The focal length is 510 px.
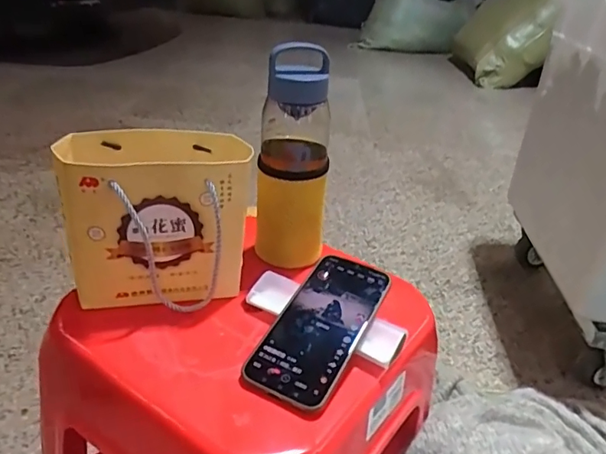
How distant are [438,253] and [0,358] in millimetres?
1133

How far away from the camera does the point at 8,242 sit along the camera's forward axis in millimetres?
1341

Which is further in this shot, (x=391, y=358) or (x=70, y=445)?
(x=70, y=445)

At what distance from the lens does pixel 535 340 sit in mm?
1227

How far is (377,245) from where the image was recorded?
1510mm

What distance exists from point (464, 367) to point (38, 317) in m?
0.946

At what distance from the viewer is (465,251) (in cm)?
151.9

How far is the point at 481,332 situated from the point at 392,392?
0.844 m

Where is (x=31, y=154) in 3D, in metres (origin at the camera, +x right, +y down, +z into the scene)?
(-0.903, -0.241, 1.714)

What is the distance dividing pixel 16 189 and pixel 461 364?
1287 mm

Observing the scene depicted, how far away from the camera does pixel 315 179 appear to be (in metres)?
0.521

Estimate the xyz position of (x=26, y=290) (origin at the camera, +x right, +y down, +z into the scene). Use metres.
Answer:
(-0.644, 0.147, 1.199)

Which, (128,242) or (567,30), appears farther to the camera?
(567,30)

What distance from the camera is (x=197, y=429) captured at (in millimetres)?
394

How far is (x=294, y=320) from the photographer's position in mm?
465

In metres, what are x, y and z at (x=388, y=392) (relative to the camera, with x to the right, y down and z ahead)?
(0.076, 0.147, 0.457)

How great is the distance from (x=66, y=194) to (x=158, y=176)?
77 mm

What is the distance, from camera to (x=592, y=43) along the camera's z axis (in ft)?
3.360

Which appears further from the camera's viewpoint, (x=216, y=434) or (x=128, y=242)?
(x=128, y=242)

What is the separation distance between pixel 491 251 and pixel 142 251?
50.22 inches

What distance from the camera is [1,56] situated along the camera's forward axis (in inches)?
88.85

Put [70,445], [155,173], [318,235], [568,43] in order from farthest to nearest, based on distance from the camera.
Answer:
[568,43]
[70,445]
[318,235]
[155,173]

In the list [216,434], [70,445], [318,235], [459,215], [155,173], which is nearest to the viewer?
[216,434]
